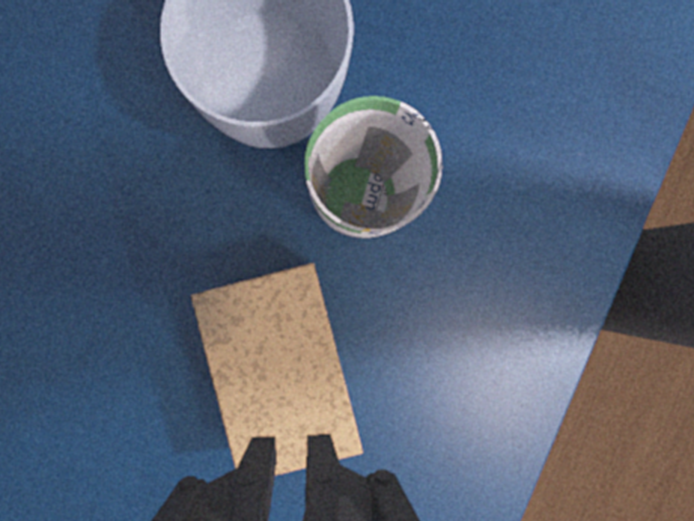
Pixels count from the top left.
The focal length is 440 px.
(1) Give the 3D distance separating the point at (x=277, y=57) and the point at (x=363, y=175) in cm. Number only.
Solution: 8.9
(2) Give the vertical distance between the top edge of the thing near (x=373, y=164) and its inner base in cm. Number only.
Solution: 8.2
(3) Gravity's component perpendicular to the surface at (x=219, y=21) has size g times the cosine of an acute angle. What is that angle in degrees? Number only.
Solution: 79
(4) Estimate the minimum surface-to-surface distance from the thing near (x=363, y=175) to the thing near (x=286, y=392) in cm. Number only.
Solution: 2.0
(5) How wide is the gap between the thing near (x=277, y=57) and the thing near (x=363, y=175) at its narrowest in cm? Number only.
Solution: 1.6
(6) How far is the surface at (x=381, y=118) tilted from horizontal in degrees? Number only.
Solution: 88
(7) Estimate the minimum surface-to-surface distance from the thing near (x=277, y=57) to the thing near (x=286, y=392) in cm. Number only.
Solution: 7.0
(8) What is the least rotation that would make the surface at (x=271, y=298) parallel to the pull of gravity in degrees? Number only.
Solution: 90
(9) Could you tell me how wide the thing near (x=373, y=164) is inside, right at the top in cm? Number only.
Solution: 5.4
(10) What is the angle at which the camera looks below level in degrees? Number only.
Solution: 86
